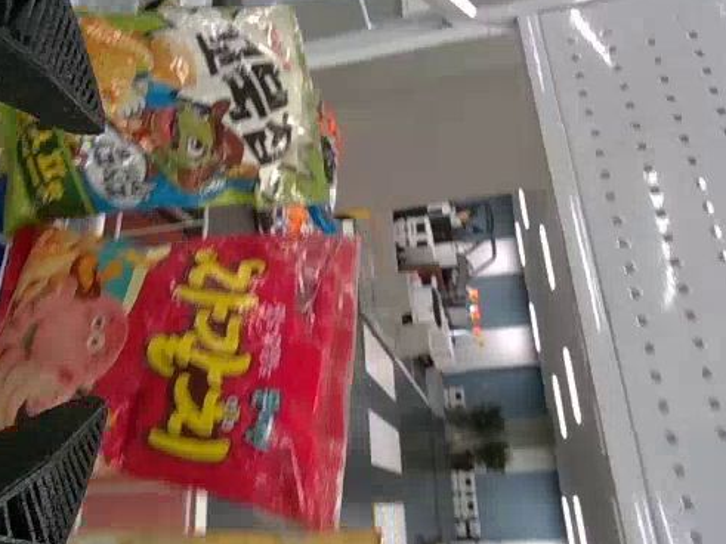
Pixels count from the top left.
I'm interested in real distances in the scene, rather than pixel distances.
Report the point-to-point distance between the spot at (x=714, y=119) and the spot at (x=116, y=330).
Approx. 371 mm
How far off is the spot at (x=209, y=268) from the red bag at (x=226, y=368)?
Approx. 63 mm
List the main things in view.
Two snack bags with Korean writing, two black gripper fingers, a white perforated metal surface, and a room with ceiling lights, white equipment and a plant in the background.
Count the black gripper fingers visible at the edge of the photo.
Two
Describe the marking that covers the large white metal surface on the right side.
Rows of small dark holes
